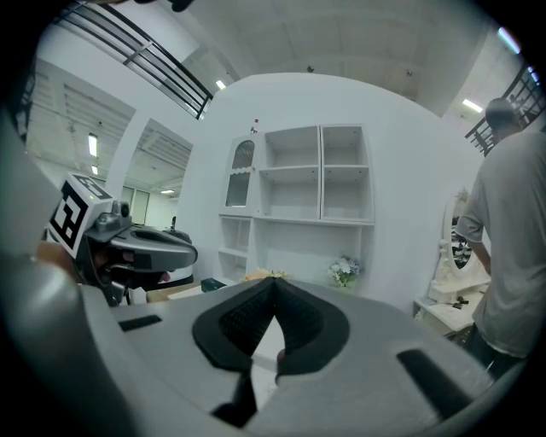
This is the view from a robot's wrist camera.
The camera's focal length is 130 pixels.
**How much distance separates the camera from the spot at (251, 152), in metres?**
0.893 metres.

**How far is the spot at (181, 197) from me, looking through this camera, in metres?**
1.622 metres.

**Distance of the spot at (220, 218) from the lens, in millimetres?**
915 millimetres.

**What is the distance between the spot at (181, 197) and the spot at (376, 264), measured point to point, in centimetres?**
231.9 centimetres.

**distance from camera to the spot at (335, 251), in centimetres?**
84.1 centimetres.

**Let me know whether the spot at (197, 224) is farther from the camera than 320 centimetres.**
No.

